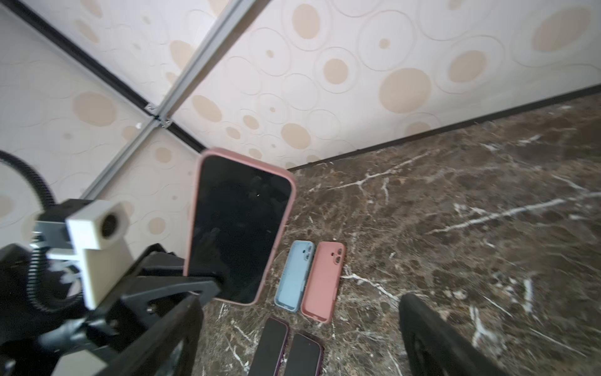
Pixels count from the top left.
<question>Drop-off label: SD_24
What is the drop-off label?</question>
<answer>The drop-off label is SD_24.</answer>
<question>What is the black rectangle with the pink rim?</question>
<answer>It looks like a phone with a dark face and rounded corners.</answer>
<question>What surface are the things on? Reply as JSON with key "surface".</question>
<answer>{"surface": "dark brown marble-patterned tabletop with pale veins"}</answer>
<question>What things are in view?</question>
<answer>There are several dark phone-like slabs, a light blue case, a pink case, and some robot equipment with a black cable.</answer>
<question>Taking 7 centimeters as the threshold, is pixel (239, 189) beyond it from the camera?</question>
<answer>yes</answer>
